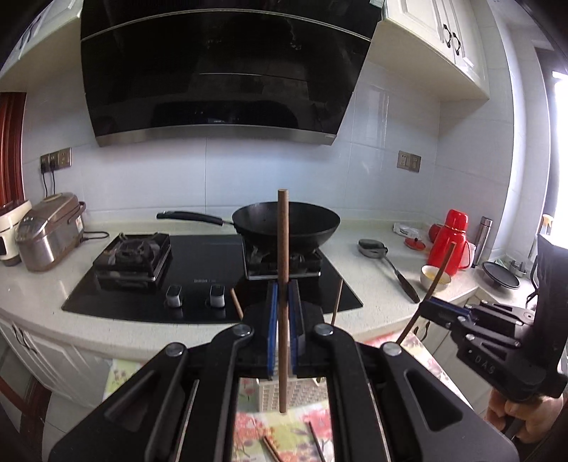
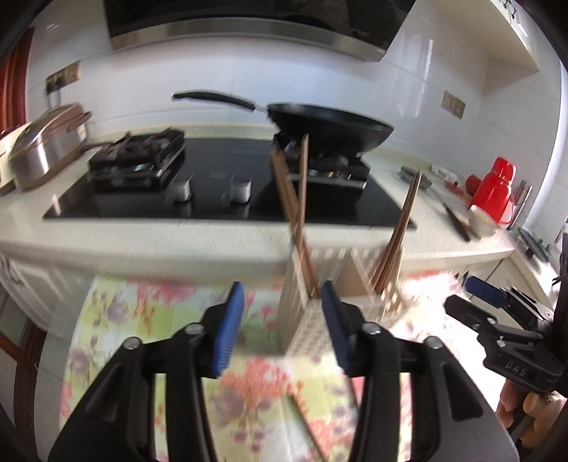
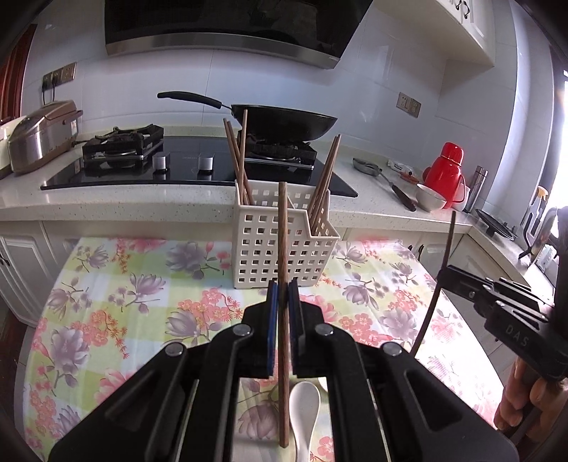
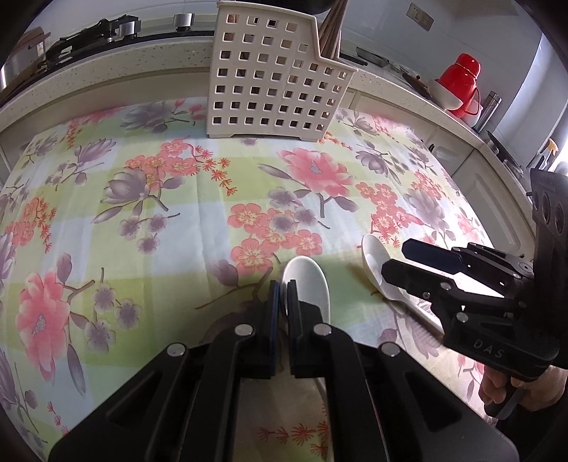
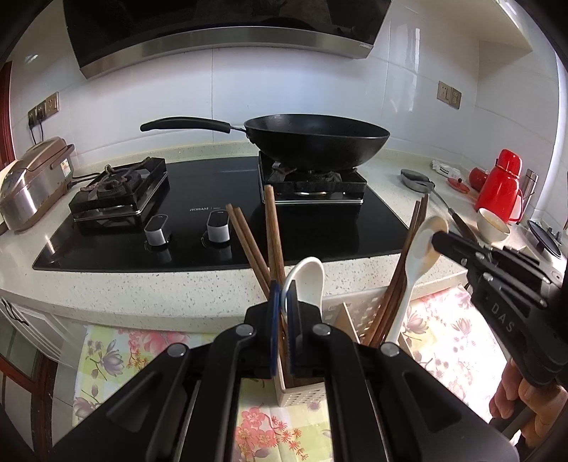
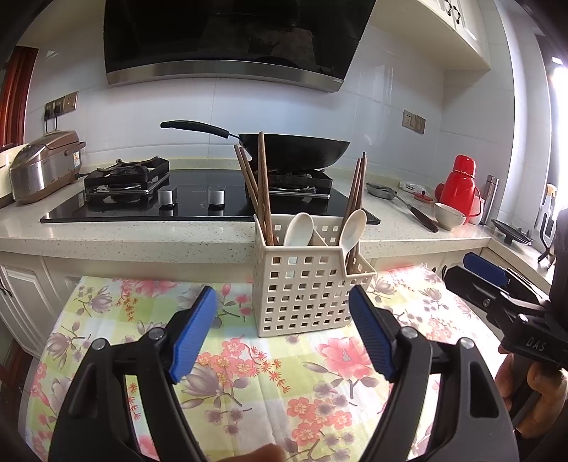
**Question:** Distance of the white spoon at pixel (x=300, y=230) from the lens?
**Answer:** 275 millimeters.

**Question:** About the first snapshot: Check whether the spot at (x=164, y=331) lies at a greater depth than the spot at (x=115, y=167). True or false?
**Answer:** False.

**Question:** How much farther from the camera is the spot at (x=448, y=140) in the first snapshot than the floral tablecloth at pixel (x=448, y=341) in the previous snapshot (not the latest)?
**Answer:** 596 millimeters.

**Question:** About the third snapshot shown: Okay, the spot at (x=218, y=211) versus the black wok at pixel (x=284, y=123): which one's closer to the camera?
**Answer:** The spot at (x=218, y=211).

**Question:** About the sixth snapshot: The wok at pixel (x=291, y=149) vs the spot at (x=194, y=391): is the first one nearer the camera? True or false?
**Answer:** False.

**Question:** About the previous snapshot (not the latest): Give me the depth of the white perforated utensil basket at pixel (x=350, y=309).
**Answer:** 215 millimeters.

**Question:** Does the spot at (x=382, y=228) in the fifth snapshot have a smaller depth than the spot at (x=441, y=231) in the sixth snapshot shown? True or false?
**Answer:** True.

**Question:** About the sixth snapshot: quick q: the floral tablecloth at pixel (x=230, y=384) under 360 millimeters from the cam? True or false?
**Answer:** True.

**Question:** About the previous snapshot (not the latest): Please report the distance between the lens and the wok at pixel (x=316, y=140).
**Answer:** 307 millimeters.

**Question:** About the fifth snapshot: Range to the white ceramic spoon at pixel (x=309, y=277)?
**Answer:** 180 millimeters.

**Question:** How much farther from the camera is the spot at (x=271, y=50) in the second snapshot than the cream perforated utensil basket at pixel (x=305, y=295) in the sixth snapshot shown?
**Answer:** 289 millimeters.

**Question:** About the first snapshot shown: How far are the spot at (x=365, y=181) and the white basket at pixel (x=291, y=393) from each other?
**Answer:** 922 millimeters.

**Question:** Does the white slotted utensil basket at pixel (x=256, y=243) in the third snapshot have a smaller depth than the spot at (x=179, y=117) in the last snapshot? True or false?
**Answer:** True.

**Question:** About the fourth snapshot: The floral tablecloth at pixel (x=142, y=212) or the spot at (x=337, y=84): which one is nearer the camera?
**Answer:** The floral tablecloth at pixel (x=142, y=212).

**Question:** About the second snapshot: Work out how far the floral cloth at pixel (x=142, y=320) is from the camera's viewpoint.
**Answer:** 263 millimeters.

